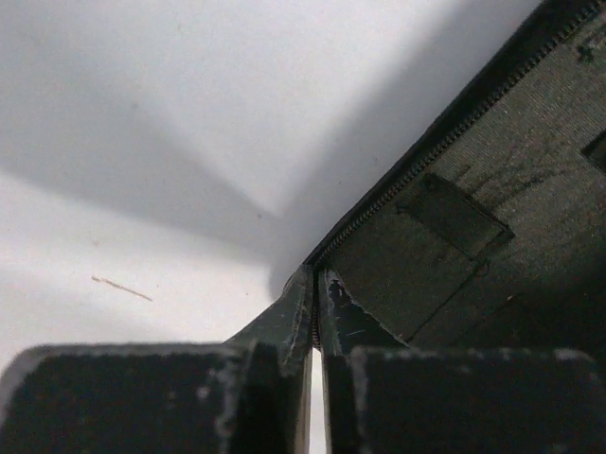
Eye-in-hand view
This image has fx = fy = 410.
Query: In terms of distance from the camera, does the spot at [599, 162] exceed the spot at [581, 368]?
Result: yes
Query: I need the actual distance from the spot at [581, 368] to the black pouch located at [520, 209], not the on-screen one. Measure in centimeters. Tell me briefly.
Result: Around 11.6 cm.
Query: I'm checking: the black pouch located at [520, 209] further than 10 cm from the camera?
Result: yes
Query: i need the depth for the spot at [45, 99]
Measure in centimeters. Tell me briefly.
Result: The depth is 13.7 cm.
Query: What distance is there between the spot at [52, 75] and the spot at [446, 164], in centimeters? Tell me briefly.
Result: Best guess: 13.0 cm.
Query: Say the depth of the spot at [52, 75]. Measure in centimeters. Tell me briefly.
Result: 13.3 cm, roughly.
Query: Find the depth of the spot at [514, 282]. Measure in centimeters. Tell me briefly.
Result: Roughly 15.0 cm from the viewpoint.
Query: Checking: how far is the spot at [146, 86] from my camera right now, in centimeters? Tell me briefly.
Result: I'd say 13.1 cm.
